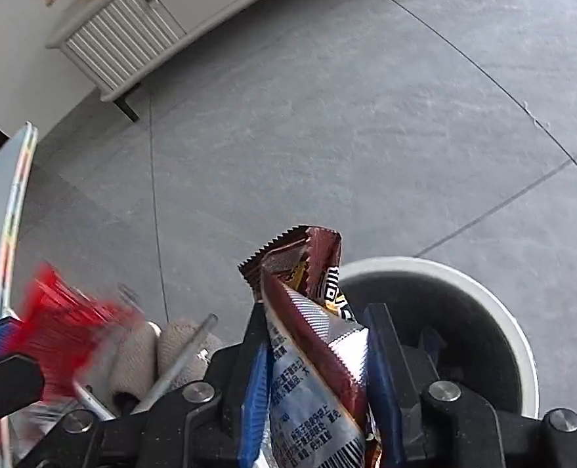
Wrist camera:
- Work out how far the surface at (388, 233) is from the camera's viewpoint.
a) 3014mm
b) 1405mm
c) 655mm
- c)
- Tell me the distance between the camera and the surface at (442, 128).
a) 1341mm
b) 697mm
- b)
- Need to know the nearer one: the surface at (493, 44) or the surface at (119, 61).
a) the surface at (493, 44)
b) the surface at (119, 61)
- a)
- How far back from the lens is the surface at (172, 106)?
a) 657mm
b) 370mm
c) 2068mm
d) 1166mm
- d)
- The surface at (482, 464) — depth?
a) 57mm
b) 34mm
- a)
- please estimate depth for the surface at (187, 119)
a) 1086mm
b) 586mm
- a)
